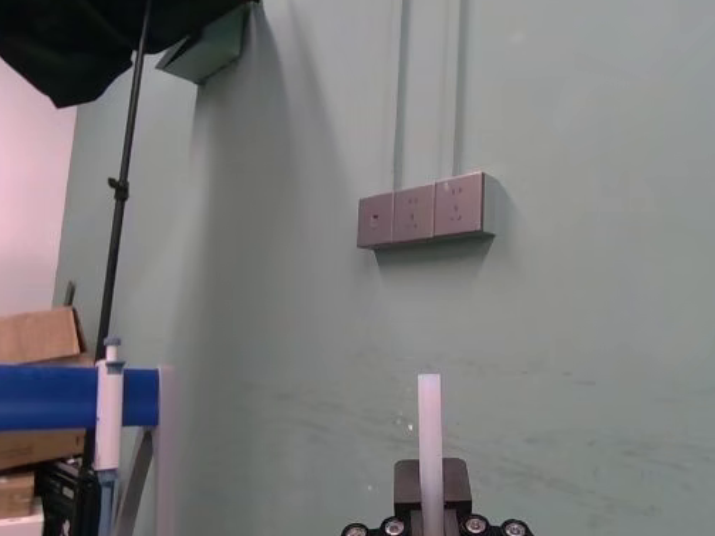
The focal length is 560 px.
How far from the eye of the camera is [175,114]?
1.76 metres

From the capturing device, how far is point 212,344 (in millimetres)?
1390

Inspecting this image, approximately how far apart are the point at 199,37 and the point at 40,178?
1.48 meters

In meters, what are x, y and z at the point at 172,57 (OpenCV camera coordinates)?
(-0.498, -0.571, 1.554)

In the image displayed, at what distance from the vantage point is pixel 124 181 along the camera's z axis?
117.0cm

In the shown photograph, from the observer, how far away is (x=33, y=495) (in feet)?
5.72

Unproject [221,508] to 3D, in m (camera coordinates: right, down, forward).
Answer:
(-0.303, 0.537, 1.261)

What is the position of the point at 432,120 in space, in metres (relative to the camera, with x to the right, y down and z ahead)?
(0.126, -0.247, 0.930)

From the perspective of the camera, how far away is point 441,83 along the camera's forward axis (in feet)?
3.03

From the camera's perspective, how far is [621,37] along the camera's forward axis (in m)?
0.70

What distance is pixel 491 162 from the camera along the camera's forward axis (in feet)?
2.72

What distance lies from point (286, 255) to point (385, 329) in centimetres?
34.7

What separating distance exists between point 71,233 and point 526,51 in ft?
7.34

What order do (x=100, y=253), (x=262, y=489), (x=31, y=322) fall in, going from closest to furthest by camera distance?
(x=262, y=489)
(x=31, y=322)
(x=100, y=253)

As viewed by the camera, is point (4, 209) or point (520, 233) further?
point (4, 209)

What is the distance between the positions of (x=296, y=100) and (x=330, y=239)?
36.4 cm

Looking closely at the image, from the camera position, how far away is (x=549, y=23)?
0.78 m

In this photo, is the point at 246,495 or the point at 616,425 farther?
the point at 246,495

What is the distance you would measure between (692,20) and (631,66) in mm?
80

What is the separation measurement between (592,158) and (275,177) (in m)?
0.75

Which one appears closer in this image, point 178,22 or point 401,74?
point 401,74

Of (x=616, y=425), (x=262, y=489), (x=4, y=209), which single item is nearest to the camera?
(x=616, y=425)

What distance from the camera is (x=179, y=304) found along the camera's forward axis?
1.56 m
